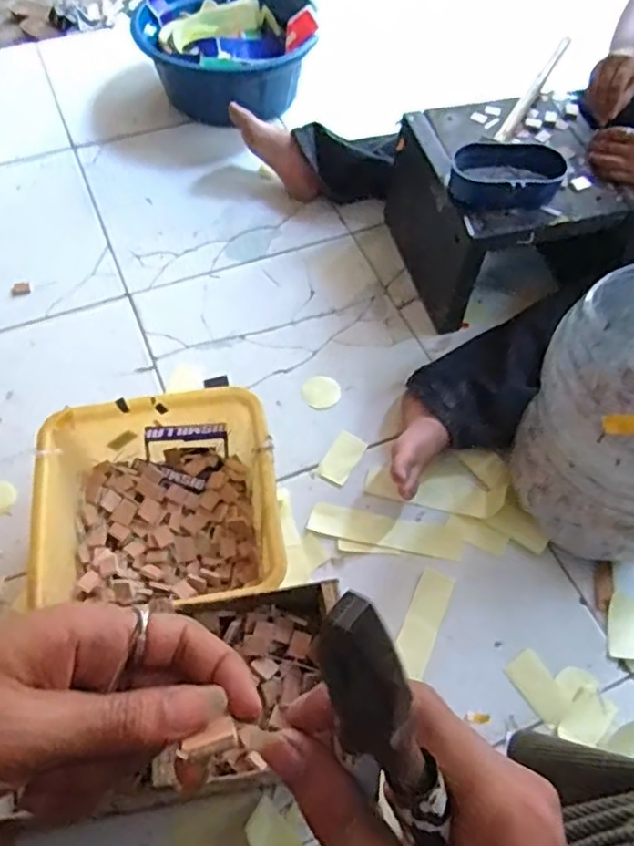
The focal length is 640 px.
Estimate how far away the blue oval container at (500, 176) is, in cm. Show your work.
Edge pixels: (449, 174), (566, 174)
Actual size ≈ 15.8 cm
Apparent size = 566 - 449 = 117 px
Depth = focal length * actual size / apparent size = 640 * 15.8 / 117 = 86.4 cm
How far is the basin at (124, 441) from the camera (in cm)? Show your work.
Edge pixels: (31, 496), (277, 496)
Actual size ≈ 30.7 cm
Apparent size = 277 - 31 = 246 px
Depth = focal length * actual size / apparent size = 640 * 30.7 / 246 = 79.9 cm
